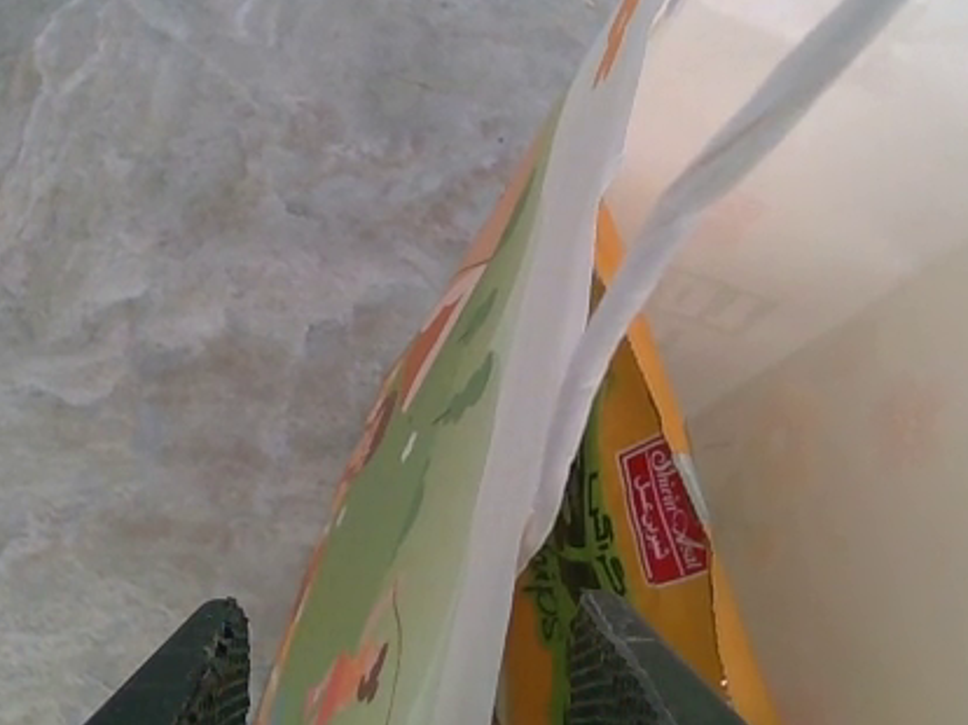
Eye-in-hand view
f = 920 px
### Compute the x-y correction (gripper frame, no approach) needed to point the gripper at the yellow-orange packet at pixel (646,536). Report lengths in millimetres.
right: 56mm / down: 68mm

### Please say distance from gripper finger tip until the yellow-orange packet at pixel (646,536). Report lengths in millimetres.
130mm

